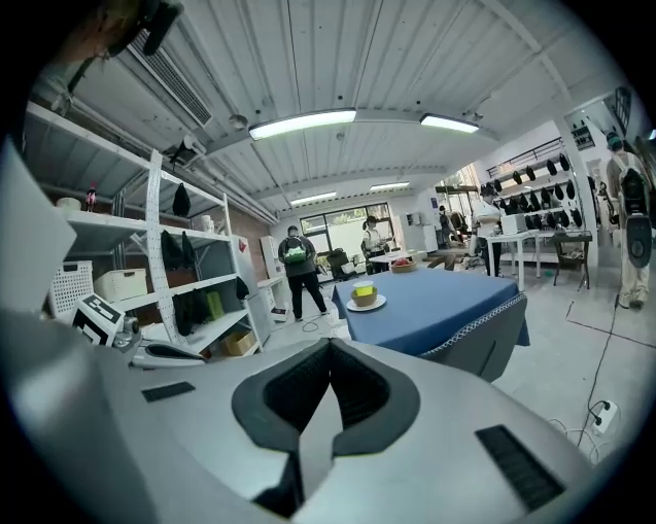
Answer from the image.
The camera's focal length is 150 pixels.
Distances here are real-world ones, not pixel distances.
The Euclidean distance from the spot at pixel (461, 314) to the spot at pixel (315, 178) measures 3.99 metres.
Looking through the camera, the spot at pixel (356, 151) is about 2.74 metres away.
The spot at pixel (295, 310) lies at roughly 2.58 metres from the camera.
